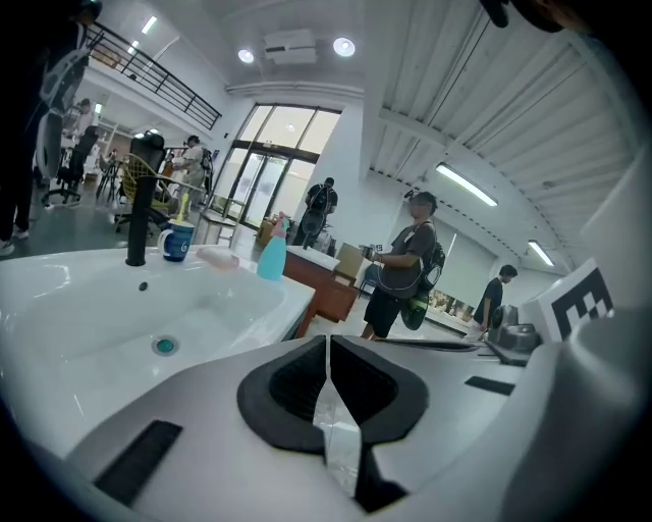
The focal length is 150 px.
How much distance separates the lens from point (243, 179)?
399.5 cm

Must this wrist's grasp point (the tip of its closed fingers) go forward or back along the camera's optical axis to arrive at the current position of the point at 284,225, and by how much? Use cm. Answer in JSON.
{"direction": "forward", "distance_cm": 33.6}

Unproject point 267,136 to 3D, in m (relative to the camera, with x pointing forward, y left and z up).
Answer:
(3.750, 1.817, 3.787)

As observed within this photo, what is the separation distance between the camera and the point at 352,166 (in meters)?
3.324

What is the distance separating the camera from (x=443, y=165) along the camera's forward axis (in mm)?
1675

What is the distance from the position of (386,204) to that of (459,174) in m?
1.845

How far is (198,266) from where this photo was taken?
325 mm

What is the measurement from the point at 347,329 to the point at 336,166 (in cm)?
348.3

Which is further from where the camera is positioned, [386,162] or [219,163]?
[219,163]

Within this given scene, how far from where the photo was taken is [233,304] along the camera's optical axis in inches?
11.39

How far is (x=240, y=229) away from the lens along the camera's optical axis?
345.5cm

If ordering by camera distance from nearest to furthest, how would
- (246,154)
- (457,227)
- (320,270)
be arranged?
1. (320,270)
2. (457,227)
3. (246,154)

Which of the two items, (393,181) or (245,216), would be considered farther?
(245,216)

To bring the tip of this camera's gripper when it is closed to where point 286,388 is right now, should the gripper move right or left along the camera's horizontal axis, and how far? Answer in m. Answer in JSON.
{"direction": "left", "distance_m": 0.028}

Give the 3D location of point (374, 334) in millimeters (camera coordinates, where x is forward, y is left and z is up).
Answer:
(1368, -452, -714)

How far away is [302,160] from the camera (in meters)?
3.740

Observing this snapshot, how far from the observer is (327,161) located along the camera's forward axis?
11.055 feet

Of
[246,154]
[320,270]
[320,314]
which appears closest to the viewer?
[320,270]

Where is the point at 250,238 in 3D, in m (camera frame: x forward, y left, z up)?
(3.170, 1.702, 0.503)

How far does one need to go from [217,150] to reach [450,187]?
6.523 metres

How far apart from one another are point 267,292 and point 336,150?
406.2cm

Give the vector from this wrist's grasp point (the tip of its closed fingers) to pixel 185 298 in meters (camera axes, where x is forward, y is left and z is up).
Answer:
(0.118, 0.276, -0.018)

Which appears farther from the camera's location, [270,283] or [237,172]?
[237,172]

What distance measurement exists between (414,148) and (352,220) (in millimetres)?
1935

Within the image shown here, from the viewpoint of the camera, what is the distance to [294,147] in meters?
3.694

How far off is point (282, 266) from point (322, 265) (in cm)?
69.6

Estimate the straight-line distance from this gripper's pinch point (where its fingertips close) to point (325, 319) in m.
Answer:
1.880
